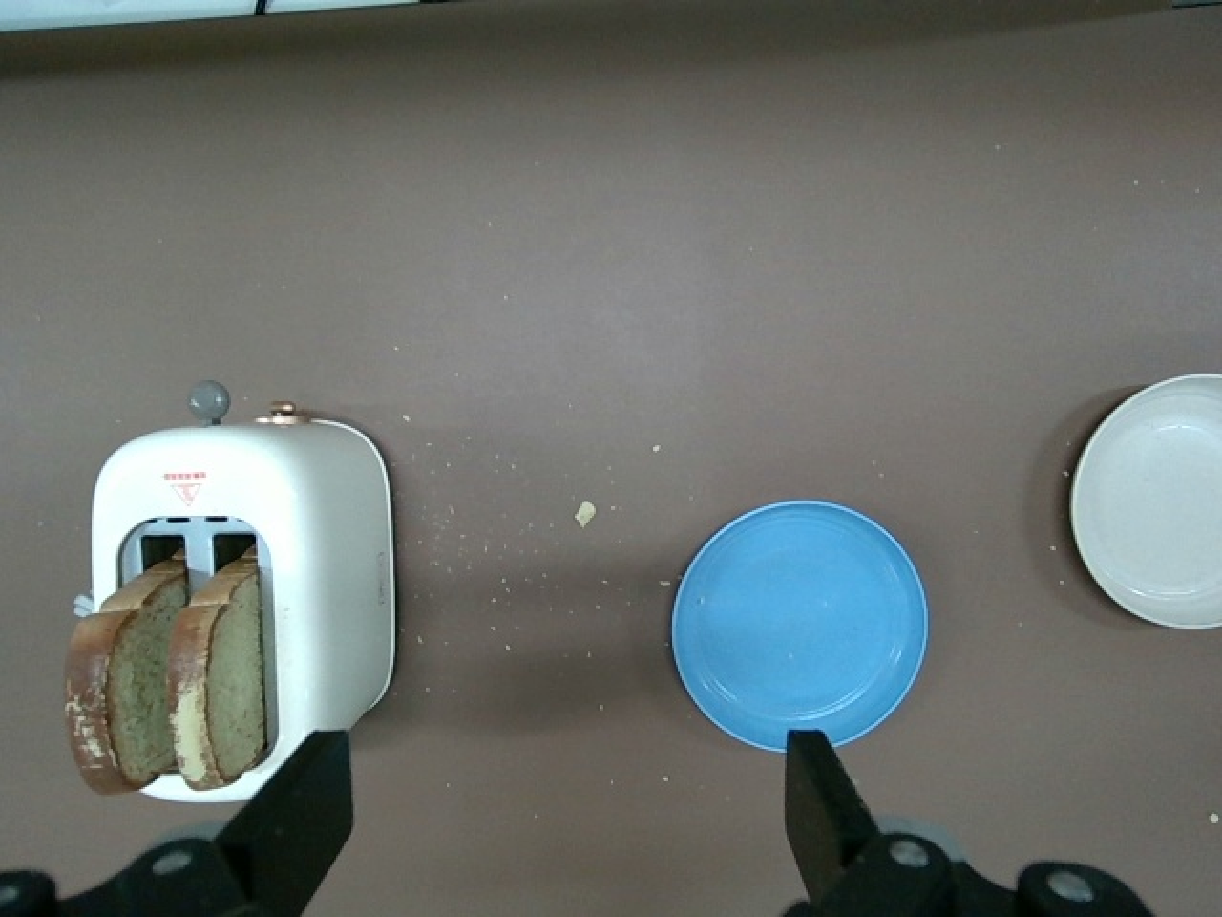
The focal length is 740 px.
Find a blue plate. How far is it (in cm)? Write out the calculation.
Location: (799, 629)
Opposite edges: (672, 637), (926, 611)
Size in pixels = sqrt((926 - 672)^2 + (637 - 611)^2) = 255 px
True size ≈ 19.8 cm
Depth = focal length * true size / size in pixels = 740 * 19.8 / 255 = 57.5 cm
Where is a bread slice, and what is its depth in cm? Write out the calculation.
Location: (117, 711)
Opposite edges: (114, 791), (129, 583)
Size in pixels = sqrt((129 - 114)^2 + (791 - 583)^2) = 209 px
True size ≈ 10.4 cm
Depth = focal length * true size / size in pixels = 740 * 10.4 / 209 = 36.8 cm
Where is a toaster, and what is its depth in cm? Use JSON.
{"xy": [291, 486], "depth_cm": 42.4}
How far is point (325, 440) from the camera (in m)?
0.498
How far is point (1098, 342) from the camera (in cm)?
57.8
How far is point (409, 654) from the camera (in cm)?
58.8
